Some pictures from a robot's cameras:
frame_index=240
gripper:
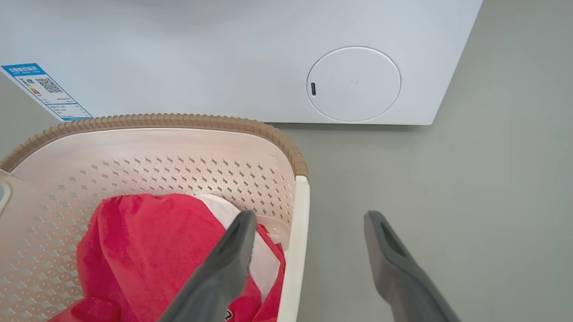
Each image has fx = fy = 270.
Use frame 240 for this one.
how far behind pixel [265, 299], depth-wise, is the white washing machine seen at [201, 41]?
~0.100 metres
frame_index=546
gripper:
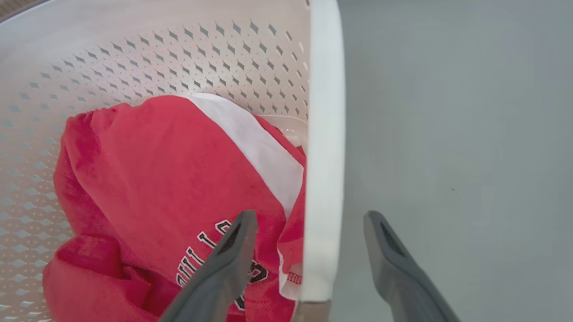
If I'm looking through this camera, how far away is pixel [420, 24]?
~0.279 metres
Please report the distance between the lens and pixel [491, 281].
~0.181 metres
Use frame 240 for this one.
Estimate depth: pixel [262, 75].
~0.355 metres
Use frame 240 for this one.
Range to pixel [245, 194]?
~0.306 metres
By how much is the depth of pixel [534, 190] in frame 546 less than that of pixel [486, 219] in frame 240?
0.113 metres
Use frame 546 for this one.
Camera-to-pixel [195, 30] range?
~0.206 metres
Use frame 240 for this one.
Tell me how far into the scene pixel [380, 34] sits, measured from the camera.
~0.286 metres
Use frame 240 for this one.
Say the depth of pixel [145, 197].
~0.314 metres
